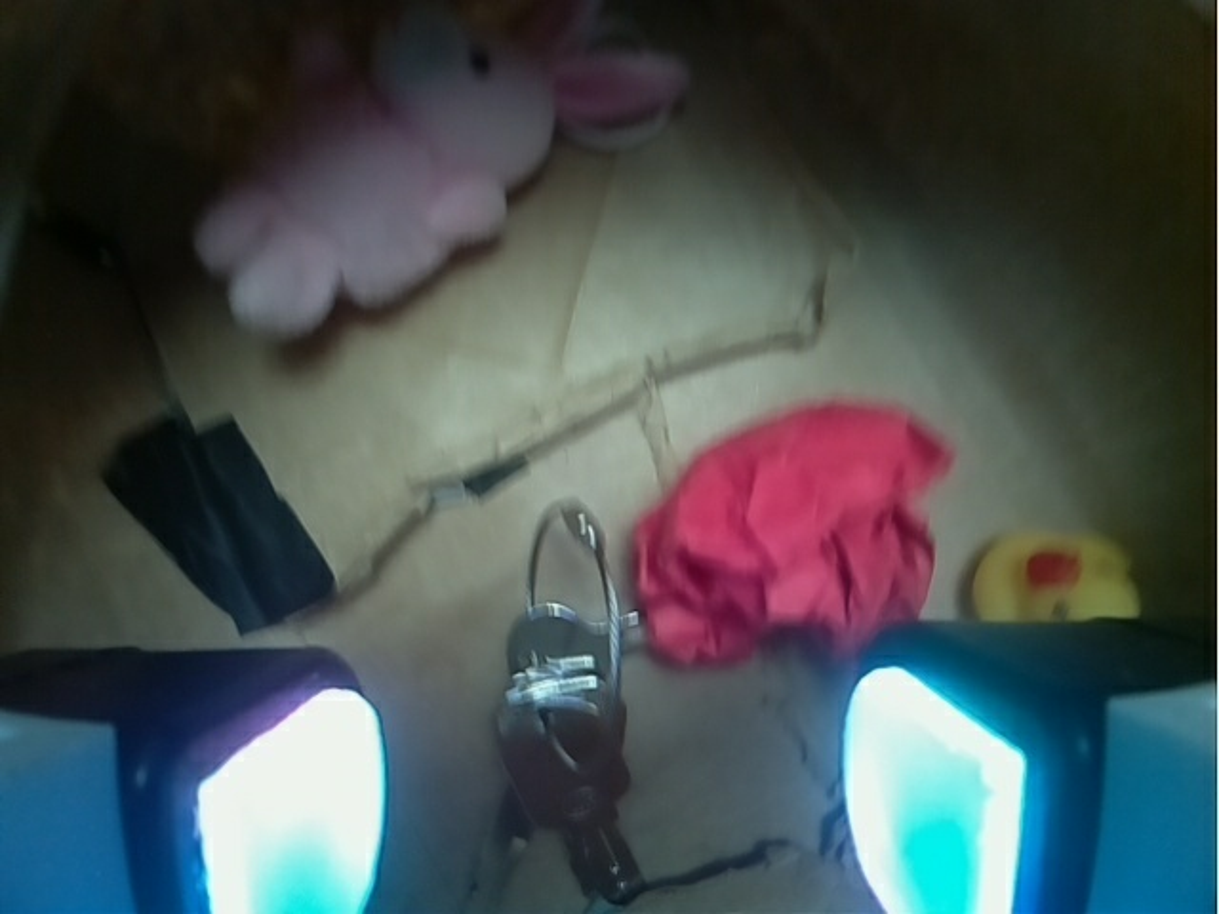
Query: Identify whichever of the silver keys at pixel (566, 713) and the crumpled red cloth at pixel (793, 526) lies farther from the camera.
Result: The silver keys
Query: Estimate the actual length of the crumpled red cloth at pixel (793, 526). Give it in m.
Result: 0.054 m
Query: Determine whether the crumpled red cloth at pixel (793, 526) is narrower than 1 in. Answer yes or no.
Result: No
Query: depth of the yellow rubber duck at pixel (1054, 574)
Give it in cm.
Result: 11.1 cm
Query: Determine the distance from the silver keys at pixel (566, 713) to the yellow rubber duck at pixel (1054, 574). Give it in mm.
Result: 98 mm
